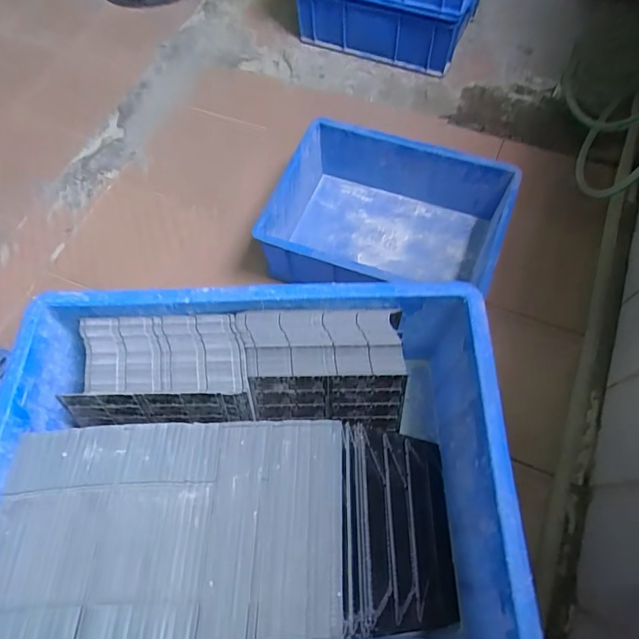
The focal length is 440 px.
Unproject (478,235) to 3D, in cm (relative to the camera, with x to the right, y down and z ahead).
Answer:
(36.2, -19.2, 100.9)

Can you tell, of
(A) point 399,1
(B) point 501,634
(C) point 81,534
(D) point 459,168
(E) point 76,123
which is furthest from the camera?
(E) point 76,123

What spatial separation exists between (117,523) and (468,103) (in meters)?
1.176

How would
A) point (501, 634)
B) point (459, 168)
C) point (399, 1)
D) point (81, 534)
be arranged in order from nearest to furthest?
point (501, 634) → point (81, 534) → point (459, 168) → point (399, 1)

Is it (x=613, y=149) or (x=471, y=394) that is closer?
(x=471, y=394)

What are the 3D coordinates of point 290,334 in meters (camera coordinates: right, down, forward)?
(-0.031, 0.016, 0.470)

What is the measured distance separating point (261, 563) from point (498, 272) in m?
0.779

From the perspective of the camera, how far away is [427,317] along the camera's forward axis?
0.513 m

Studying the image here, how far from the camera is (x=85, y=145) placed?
129.1cm

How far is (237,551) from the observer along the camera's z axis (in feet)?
1.258

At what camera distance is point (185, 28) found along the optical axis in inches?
58.95

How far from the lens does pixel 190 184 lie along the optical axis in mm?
1280

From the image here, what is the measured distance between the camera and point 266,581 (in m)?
0.373

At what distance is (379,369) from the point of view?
18.13 inches

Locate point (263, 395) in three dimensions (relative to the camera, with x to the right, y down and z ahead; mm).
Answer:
(-61, 82, 481)

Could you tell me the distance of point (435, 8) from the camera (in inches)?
41.03

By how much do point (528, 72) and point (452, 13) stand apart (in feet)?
0.891

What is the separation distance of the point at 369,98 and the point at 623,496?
1.061 m

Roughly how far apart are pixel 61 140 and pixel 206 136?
0.441m

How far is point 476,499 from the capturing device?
16.19 inches

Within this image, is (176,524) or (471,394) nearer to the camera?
(176,524)

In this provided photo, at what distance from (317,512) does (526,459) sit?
0.582 metres

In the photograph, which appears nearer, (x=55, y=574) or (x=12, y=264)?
(x=55, y=574)
